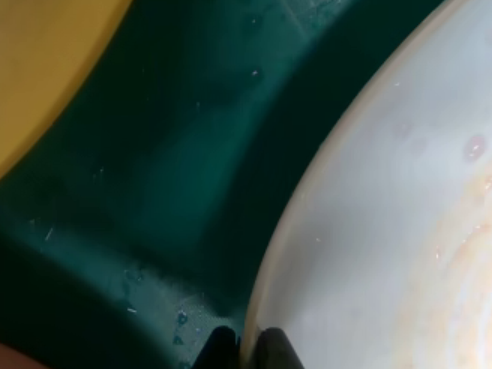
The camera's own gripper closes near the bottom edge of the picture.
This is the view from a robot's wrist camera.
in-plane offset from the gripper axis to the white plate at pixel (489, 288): Right by 2.2in, up by 0.0in
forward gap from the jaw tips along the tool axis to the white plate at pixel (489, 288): 0.7in
